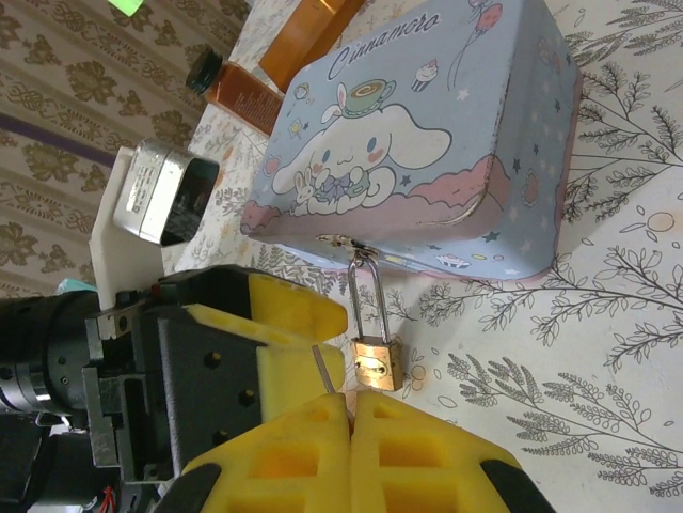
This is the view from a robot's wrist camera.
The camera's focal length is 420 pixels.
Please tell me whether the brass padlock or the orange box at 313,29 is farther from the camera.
The orange box.

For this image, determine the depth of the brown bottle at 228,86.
~38.6 cm.

